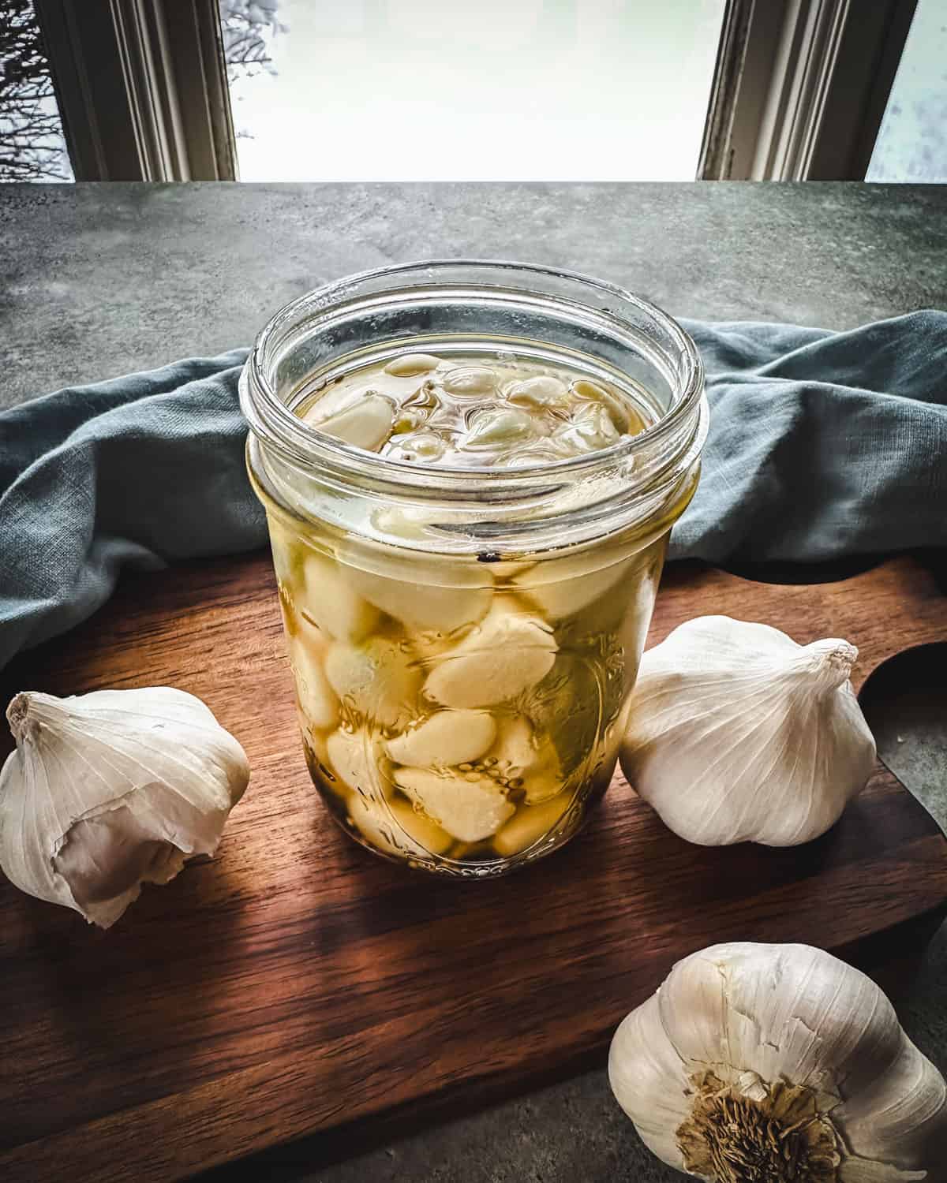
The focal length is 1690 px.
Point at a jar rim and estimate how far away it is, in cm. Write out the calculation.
Location: (439, 475)
Edge pixels: (241, 386), (702, 378)
Span in the image = sqrt((702 - 241)^2 + (386 - 378)^2) = 461 px
Physical span: about 8.8 cm
Distance from the camera = focal length * physical span / span in the image = 1690 * 8.8 / 461 = 32.3 cm
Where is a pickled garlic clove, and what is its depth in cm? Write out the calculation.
Location: (421, 600)
Edge pixels: (352, 584), (485, 614)
Span in the image = sqrt((485 - 352)^2 + (614 - 584)^2) = 136 px
Physical span: about 2.6 cm
Distance from the camera = focal length * physical span / span in the image = 1690 * 2.6 / 136 = 32.3 cm
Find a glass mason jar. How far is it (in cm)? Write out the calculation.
Location: (468, 563)
Edge pixels: (454, 871), (487, 265)
Span in the image = sqrt((487 - 454)^2 + (871 - 265)^2) = 607 px
Physical span: about 12.0 cm
Distance from the camera = focal length * physical span / span in the image = 1690 * 12.0 / 607 = 33.4 cm
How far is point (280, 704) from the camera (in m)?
0.423
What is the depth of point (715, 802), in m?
0.374
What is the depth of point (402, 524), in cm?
31.1
